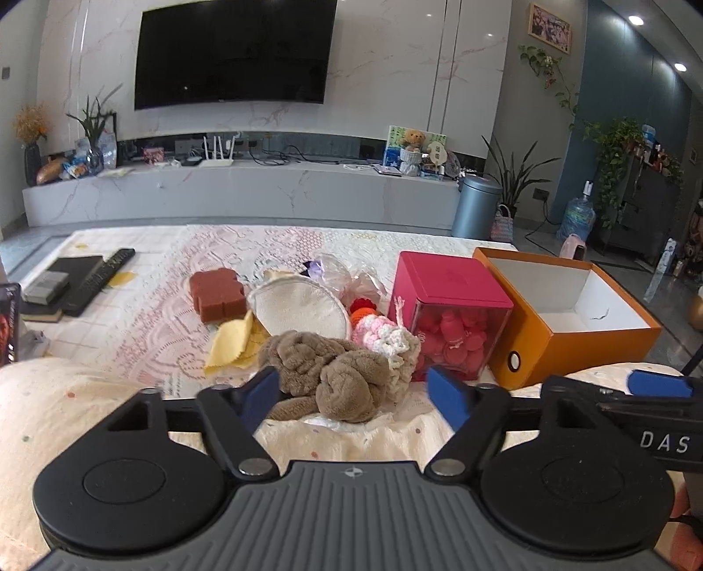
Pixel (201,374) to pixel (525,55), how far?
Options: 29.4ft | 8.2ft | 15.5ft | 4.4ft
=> 8.2ft
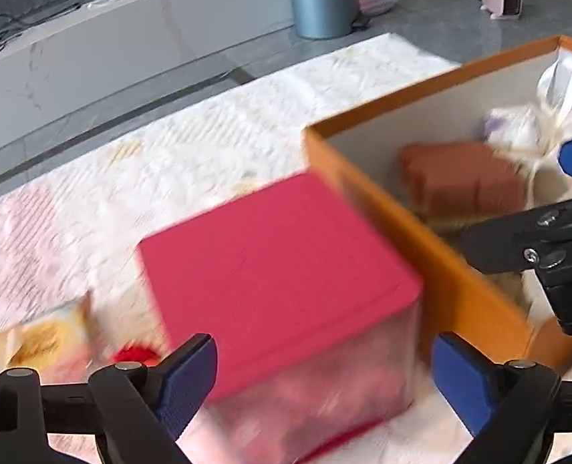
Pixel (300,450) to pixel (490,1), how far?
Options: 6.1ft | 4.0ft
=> 6.1ft
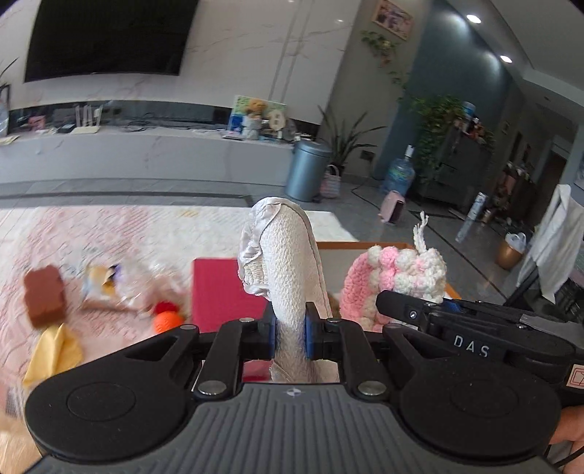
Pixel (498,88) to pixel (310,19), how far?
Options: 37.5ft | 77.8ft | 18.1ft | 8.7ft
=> 8.7ft
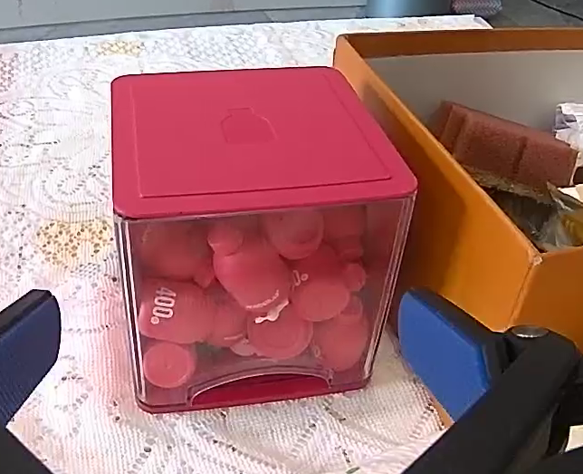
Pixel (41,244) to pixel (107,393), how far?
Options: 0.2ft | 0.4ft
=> 0.4ft
